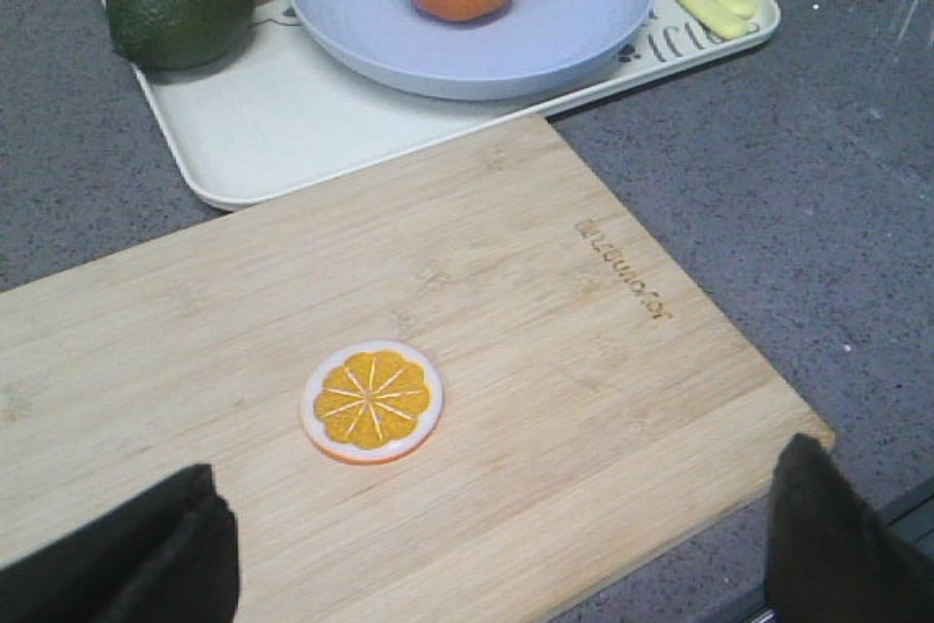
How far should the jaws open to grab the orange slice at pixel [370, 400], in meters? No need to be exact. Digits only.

0.06

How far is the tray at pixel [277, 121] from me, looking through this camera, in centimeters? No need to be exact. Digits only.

45

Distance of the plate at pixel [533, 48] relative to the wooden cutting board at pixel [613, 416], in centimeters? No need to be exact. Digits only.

28

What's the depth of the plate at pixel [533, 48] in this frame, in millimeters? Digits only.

497

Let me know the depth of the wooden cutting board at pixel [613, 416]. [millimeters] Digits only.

327

